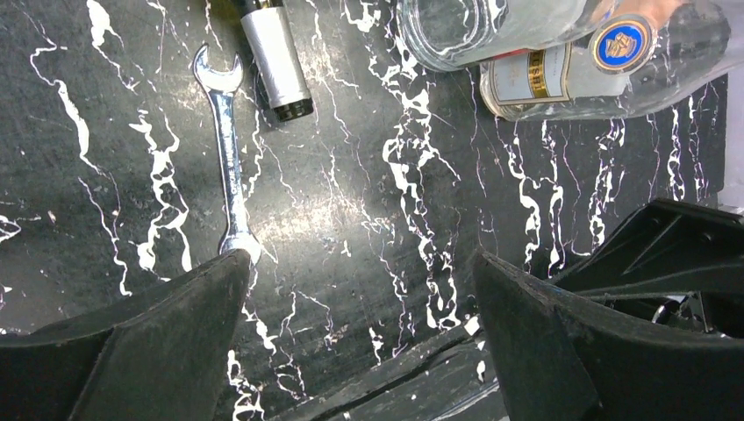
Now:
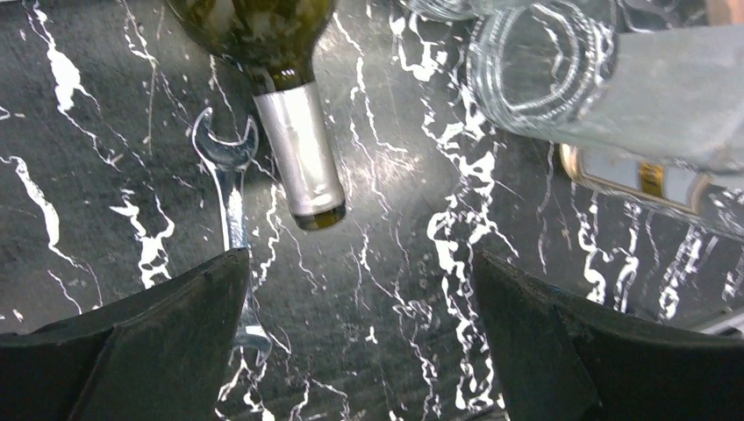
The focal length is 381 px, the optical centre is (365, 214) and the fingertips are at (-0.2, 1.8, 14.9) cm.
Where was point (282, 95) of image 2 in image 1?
[261, 13]
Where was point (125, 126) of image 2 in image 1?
[143, 59]
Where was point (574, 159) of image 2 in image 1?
[489, 91]
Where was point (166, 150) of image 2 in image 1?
[173, 79]
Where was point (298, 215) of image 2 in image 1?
[275, 107]
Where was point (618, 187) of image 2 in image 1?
[520, 101]
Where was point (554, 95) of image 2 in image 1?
[467, 40]
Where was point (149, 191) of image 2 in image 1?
[160, 112]
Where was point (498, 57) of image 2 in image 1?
[417, 10]
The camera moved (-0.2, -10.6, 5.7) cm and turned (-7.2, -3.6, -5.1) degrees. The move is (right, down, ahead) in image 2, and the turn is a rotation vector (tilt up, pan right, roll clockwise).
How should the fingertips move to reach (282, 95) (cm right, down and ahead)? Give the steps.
Same point in image 1: (261, 13)
Lens distortion: small
Corrected for the turn = (261, 13) rotated by (7.2, 3.6, 5.1) degrees = (301, -58)
Shift in y = -58 - 95 = -153 px
Pixels from centre = -58 - 214 = -272 px
Depth = (focal length × move down - pixels from centre × move ahead) / shift = (381 × (-10.6) - (-272) × 5.7) / (-153) = (-4038.6 - (-1550.4)) / (-153) = -2488.2 / (-153) = 16.3 cm
Right of the camera = (x - centre x) × depth / focal length = (282 - 365) × 16.3 / 381 = -3.6 cm
Down from the camera = (y - centre y) × depth / focal length = (95 - 214) × 16.3 / 381 = -5.1 cm
From the fingertips = (right, down, depth) - fingertips = (-3.6, -5.1, 16.3) - (-0.2, 1.8, 14.9) = (-3.4, -6.9, 1.4) cm
Is that point where the fingertips would close? no
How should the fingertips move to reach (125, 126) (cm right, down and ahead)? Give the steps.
Same point in image 1: (143, 59)
Lens distortion: small
Corrected for the turn = (143, 59) rotated by (7.2, 3.6, 5.1) degrees = (178, -13)
Shift in y = -13 - 126 = -139 px
Pixels from centre = -13 - 214 = -227 px
Depth = (focal length × move down - pixels from centre × move ahead) / shift = (381 × (-10.6) - (-227) × 5.7) / (-139) = (-4038.6 - (-1293.9)) / (-139) = -2744.7 / (-139) = 19.7 cm
Right of the camera = (x - centre x) × depth / focal length = (125 - 365) × 19.7 / 381 = -12.4 cm
Down from the camera = (y - centre y) × depth / focal length = (126 - 214) × 19.7 / 381 = -4.6 cm
From the fingertips = (right, down, depth) - fingertips = (-12.4, -4.6, 19.7) - (-0.2, 1.8, 14.9) = (-12.2, -6.4, 4.8) cm
Is that point where the fingertips would close? no
